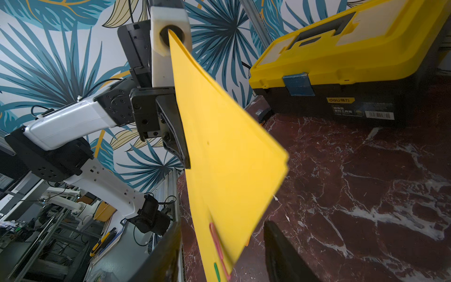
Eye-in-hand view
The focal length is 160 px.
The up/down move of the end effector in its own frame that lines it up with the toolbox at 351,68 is 67 millimeters up.
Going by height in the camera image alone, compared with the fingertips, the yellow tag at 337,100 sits higher.
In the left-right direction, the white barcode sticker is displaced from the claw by 300 millimeters to the right.
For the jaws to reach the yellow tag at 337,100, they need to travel 249 millimeters to the right, 4 millimeters up and 281 millimeters forward.
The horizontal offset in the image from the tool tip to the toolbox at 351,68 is 218 millimeters to the right.
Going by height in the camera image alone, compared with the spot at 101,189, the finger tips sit lower.
